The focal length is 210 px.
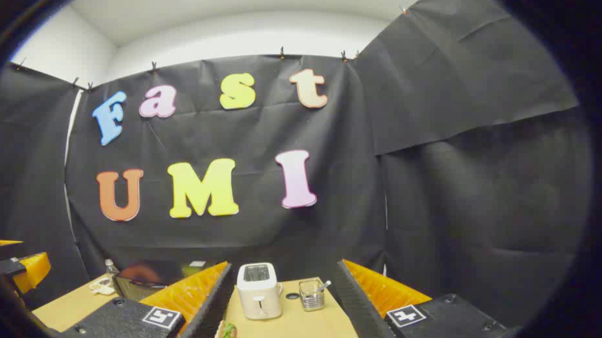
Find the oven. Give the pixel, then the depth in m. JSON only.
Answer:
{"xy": [144, 277], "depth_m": 0.413}

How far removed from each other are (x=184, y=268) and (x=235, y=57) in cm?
127.5

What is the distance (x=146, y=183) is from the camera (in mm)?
836

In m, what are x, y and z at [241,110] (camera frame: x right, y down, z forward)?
(-0.298, -0.349, 1.014)

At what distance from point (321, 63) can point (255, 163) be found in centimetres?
83.9

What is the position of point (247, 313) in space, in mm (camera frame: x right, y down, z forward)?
(-149, 500, 476)

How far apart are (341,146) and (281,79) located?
55.1 cm

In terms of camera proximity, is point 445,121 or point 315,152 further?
point 315,152

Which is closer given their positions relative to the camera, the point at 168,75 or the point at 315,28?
the point at 168,75

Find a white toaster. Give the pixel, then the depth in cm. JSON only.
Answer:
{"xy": [260, 290], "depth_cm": 49.5}

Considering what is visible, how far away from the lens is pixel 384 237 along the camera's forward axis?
0.997 meters

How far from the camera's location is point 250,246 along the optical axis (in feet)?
2.920

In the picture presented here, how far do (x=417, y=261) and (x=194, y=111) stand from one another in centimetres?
136.9

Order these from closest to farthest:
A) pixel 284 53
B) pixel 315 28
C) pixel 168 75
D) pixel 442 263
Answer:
pixel 442 263 < pixel 168 75 < pixel 284 53 < pixel 315 28

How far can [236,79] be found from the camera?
40.90 inches

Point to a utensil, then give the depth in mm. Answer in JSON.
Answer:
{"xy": [312, 293], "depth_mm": 569}

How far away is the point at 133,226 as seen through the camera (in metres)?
0.774

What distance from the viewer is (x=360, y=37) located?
1.539 m

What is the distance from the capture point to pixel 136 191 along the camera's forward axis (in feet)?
2.664

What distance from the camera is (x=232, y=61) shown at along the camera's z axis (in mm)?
1049
